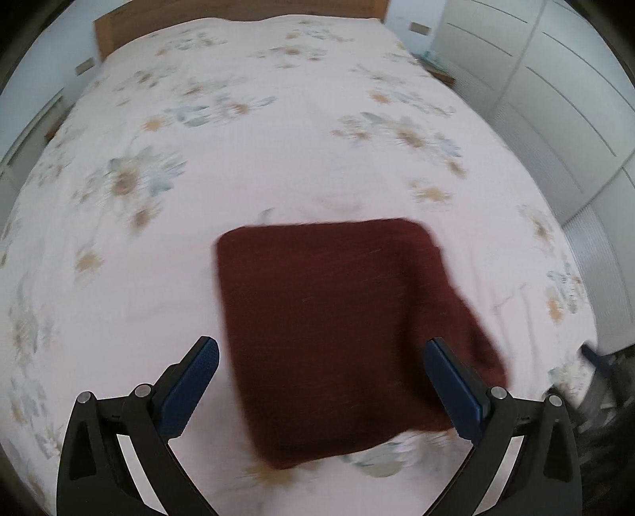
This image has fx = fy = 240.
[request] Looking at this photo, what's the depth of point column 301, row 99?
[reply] About 0.460 metres.
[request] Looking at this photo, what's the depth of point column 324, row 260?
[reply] About 0.227 metres.
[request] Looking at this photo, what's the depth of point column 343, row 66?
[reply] About 0.604 metres.
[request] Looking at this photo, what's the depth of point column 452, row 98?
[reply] About 0.629 metres.
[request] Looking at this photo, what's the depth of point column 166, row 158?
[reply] About 0.342 metres.
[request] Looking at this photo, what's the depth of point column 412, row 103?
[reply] About 0.531 metres.
